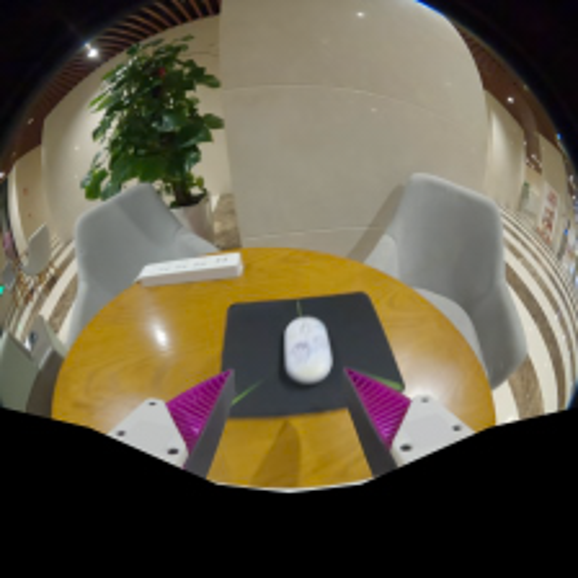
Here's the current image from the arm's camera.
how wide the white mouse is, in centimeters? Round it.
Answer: 6
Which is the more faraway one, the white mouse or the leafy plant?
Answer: leafy plant
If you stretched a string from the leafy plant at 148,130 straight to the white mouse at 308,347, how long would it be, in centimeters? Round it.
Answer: 141
